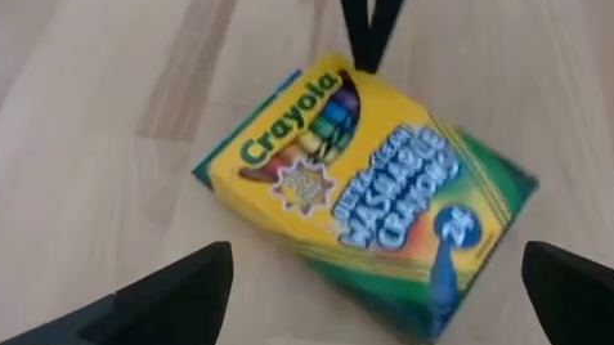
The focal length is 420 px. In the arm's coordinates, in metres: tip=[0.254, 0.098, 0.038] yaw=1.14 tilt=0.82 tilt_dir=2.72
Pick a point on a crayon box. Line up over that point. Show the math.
Crayon box: pixel (366, 191)
Going straight down, the gripper lands at: (371, 283)
Offset right in the image ≈ -0.001 m
Offset up in the image ≈ 0.031 m
Image right, in the arm's axes = (cos(yaw), sin(yaw)) = (cos(1.14), sin(1.14)) = (0.418, 0.909)
Image up, in the arm's axes = (-sin(yaw), cos(yaw)) = (-0.909, 0.418)
Move = offset right × image right + offset up × image up = -0.001 × (0.418, 0.909) + 0.031 × (-0.909, 0.418) = (-0.029, 0.012) m
Target = tip + move = (0.254, 0.098) + (-0.029, 0.012) = (0.225, 0.110) m
Length of the move = √((-0.029)² + 0.012²) = 0.031 m
Lined up already (within 0.02 m)? 0.031 ≥ 0.02, so no
